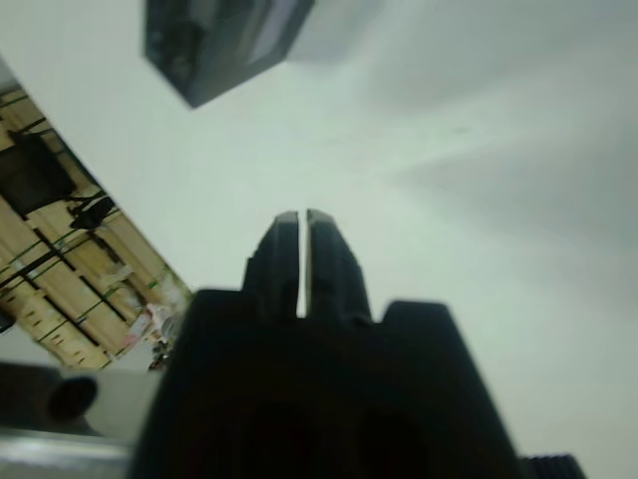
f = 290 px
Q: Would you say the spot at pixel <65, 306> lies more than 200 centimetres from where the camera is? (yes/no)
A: Yes
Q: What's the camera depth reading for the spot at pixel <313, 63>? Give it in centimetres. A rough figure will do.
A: Approximately 13 centimetres
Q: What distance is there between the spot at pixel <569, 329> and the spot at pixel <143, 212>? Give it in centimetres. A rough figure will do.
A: Approximately 49 centimetres
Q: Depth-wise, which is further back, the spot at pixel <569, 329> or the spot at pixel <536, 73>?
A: The spot at pixel <569, 329>
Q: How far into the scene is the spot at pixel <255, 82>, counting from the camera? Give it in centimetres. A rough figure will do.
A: Approximately 15 centimetres
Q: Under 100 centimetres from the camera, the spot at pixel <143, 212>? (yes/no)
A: Yes
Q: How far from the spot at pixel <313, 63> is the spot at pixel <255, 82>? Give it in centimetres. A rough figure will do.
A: Approximately 4 centimetres
